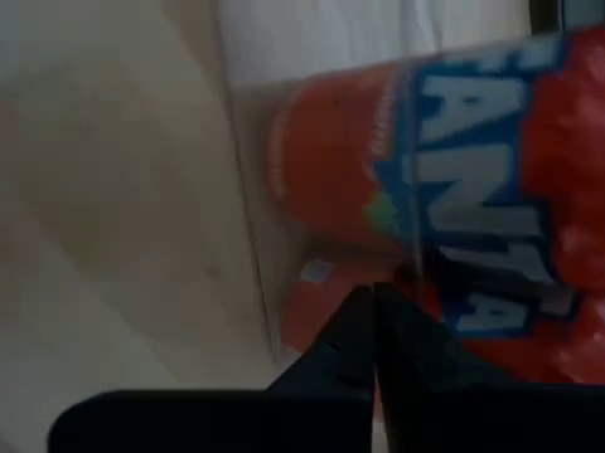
The distance between the lens and the red cans @ 487,164 is 9 centimetres.
The distance between the lens and pixel 363,47 is 19 centimetres.
The distance between the lens and pixel 120,369 is 14 centimetres.
The distance between the lens and pixel 95,315 is 13 centimetres.
